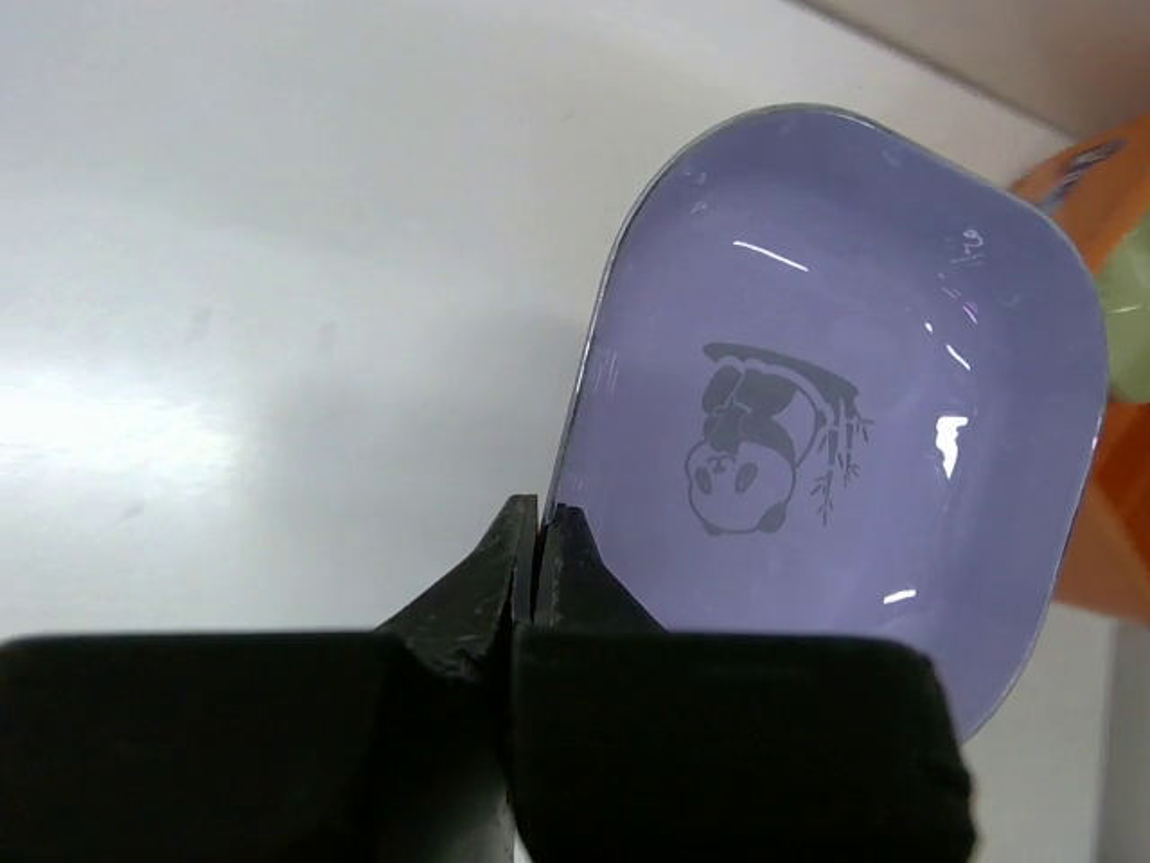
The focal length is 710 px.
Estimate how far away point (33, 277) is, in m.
0.340
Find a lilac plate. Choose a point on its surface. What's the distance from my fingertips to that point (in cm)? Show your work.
Where the fingertips would meet: at (546, 517), depth ~ 14.9 cm
Lilac plate: at (840, 400), depth ~ 19.9 cm
Forward = object depth - fingertip depth = 19.9 - 14.9 = 5.0 cm
Right of the fingertips ~ 8.1 cm
Down from the fingertips ~ -2.7 cm
Straight-line distance = sqrt(forward**2 + right**2 + down**2) = sqrt(5.0**2 + 8.1**2 + (-2.7)**2) = 9.9 cm
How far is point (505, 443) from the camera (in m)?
0.430
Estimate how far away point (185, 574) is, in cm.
36.4
